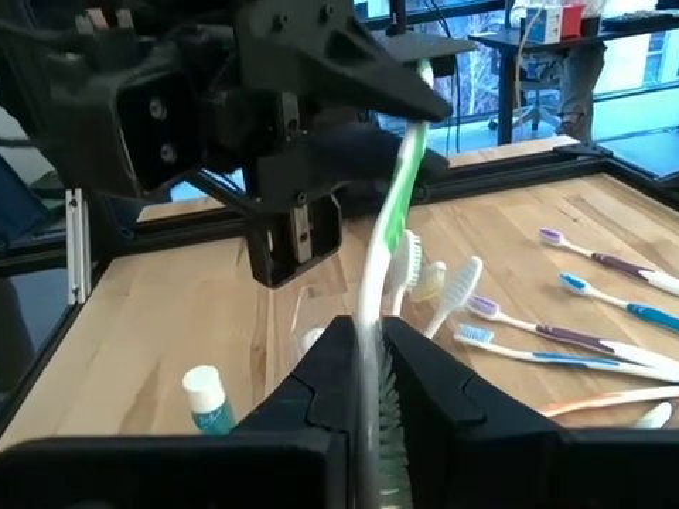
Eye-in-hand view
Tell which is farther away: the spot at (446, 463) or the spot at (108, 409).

spot at (108, 409)

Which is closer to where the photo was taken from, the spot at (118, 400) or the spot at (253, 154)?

spot at (253, 154)

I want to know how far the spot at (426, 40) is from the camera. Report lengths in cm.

112.4

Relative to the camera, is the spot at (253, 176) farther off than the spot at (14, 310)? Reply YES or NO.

NO

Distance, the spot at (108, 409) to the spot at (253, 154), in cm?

30.7

